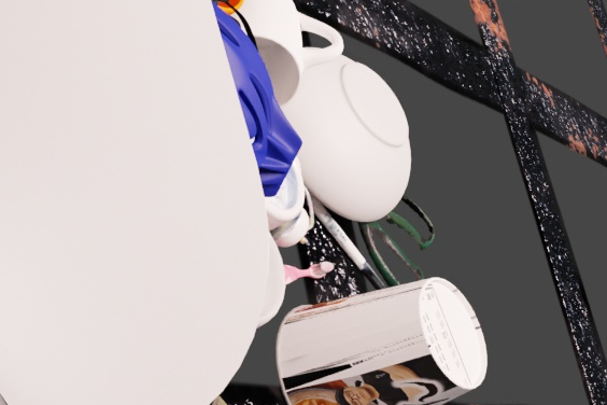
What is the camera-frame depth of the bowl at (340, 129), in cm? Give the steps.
Edge pixels: (347, 58), (347, 219)
True size across the line of sight ≈ 14.6 cm
Size in the image = 219 - 58 = 161 px
Focal length ≈ 990 px
Depth = focal length · true size / size in the image = 990 · 14.6 / 161 = 89.8 cm
